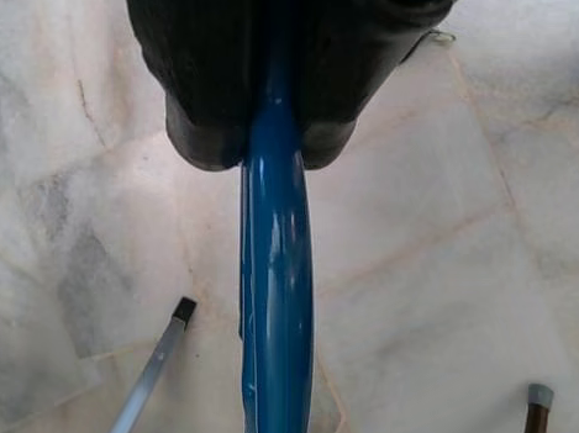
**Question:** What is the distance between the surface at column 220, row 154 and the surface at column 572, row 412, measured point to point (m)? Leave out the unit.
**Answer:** 0.69

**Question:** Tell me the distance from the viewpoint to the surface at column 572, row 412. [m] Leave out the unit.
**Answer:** 0.63

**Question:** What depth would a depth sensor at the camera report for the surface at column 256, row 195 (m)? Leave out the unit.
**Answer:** 0.07

